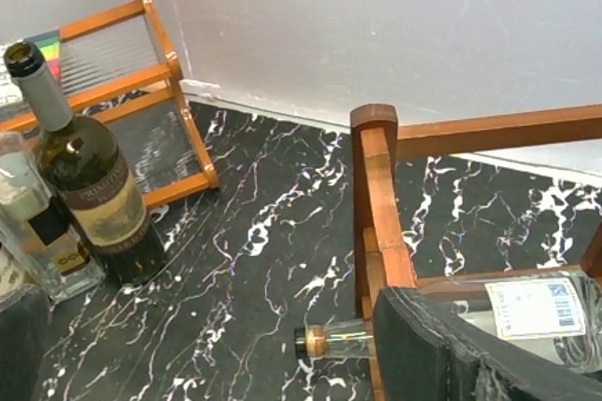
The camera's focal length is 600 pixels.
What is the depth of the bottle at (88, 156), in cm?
51.6
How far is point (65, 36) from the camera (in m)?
0.669
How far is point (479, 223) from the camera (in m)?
0.634
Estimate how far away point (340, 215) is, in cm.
66.8
